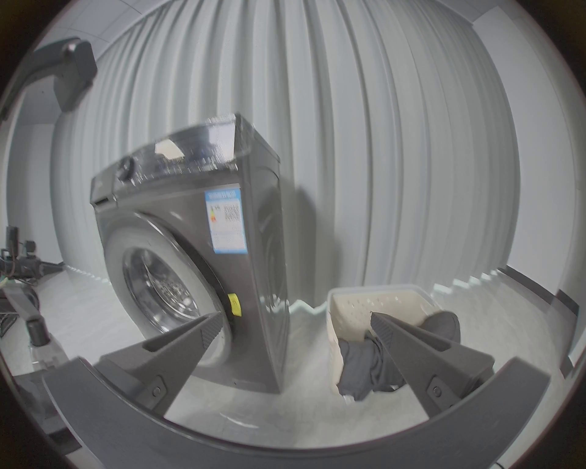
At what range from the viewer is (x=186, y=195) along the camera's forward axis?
251 millimetres

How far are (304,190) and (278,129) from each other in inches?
13.04

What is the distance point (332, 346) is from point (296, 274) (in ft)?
1.756

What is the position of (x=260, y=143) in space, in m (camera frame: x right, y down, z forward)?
(-0.075, -0.207, 0.327)

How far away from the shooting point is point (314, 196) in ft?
2.436

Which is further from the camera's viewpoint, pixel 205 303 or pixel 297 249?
pixel 297 249

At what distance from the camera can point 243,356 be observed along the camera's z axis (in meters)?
0.364

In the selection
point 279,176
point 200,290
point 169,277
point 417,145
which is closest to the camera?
point 200,290

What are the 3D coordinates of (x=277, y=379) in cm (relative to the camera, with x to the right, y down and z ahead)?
(-5.1, 46.9, 39.8)

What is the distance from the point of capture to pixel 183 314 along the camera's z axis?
44.1cm

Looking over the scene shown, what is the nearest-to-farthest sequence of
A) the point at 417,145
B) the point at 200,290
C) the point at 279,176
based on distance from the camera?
the point at 200,290, the point at 279,176, the point at 417,145

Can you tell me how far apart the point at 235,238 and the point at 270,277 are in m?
0.170

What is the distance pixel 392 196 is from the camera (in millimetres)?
728

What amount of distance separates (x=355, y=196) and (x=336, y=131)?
14.00 inches

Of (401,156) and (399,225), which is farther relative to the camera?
(399,225)

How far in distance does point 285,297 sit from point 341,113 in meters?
0.925

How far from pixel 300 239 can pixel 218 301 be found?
63.6 centimetres

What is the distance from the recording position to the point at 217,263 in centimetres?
28.6

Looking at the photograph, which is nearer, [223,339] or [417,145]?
[223,339]

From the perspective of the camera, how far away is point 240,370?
0.391 meters

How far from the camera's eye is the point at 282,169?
28.96 inches

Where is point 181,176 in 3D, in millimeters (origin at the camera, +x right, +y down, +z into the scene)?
(-199, -103, 237)

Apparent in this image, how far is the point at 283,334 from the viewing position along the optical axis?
544mm
